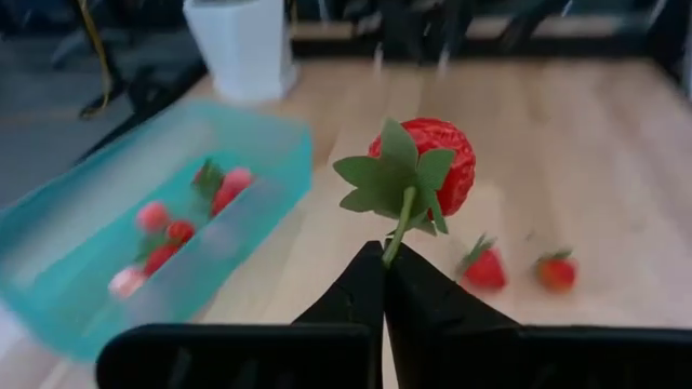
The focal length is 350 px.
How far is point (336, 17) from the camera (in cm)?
92.5
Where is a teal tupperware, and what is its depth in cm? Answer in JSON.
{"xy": [70, 233], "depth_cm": 35.4}
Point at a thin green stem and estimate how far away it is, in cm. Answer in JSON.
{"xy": [409, 192], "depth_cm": 10.0}
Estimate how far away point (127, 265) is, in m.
0.328
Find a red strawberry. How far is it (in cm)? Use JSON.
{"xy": [483, 273], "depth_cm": 26.6}
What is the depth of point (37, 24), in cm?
339.7
